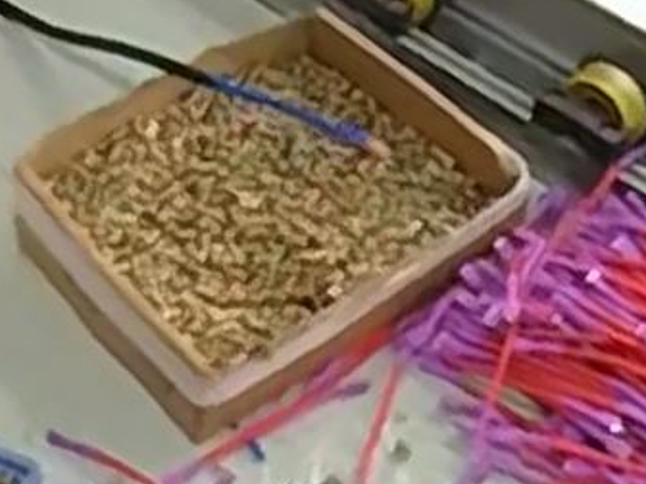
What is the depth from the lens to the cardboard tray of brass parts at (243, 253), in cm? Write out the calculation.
Opposite edges: (90, 335), (452, 100)
True span across the view ≈ 22.6 cm
Apparent span = √((452 − 90)² + (335 − 100)²) = 432 px
Focal length ≈ 1490 px
Distance = focal length × true span / apparent span = 1490 × 22.6 / 432 = 77.9 cm
